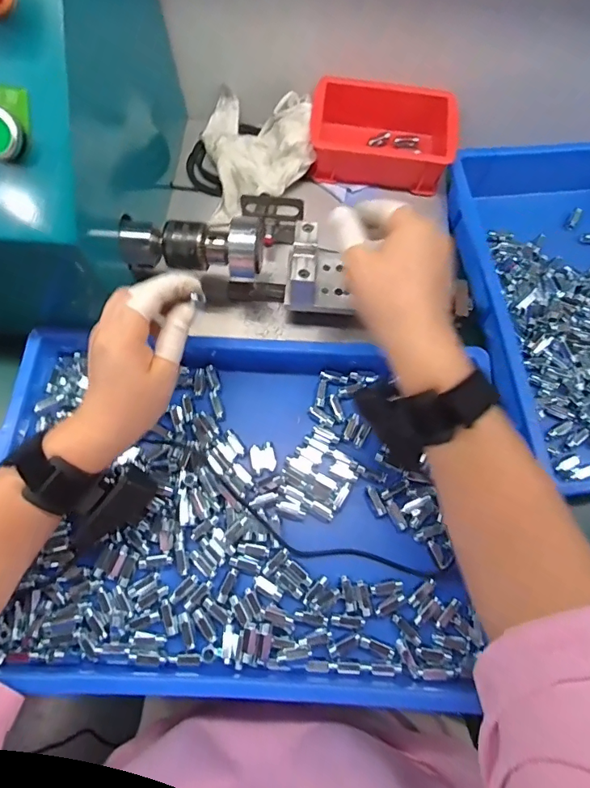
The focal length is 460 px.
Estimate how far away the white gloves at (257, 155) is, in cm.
49.2
